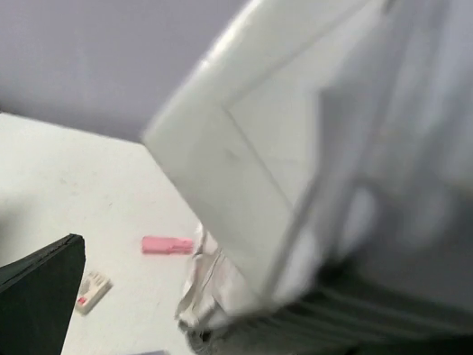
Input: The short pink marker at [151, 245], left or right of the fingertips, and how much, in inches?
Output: left 2.3
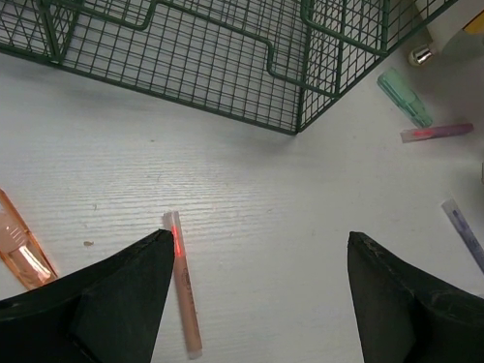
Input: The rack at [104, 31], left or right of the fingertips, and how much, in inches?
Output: left 5.9
